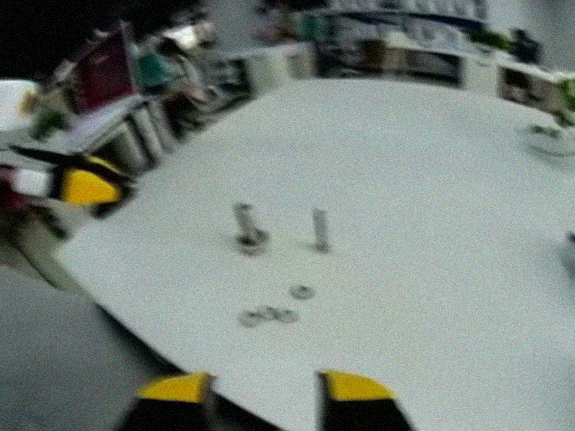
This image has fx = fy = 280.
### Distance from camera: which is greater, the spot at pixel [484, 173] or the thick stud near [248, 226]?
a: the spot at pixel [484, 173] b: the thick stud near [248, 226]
a

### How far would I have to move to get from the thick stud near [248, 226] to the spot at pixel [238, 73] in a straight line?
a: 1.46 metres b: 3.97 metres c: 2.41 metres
b

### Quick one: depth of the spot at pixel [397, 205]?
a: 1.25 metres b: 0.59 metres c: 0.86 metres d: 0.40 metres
d

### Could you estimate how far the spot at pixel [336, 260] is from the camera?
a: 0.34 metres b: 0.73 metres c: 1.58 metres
a

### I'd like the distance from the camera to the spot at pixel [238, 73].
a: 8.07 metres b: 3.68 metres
b

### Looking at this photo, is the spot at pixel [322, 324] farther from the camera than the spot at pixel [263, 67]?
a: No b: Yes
a

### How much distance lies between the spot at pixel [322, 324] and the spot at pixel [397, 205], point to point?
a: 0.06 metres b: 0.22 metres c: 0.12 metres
b

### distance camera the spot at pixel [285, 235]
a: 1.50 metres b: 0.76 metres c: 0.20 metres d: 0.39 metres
d

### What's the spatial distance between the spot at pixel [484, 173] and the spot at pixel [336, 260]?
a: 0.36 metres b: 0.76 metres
a

